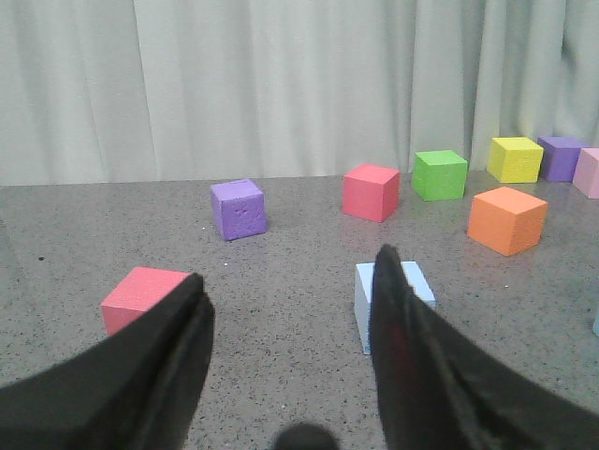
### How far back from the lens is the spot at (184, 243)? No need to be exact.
62 centimetres

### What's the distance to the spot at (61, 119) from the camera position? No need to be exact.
77 centimetres

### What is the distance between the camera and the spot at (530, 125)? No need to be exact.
79 centimetres

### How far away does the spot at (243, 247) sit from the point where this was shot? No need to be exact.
60 centimetres

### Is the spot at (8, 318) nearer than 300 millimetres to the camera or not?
no

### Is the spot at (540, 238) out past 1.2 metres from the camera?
no

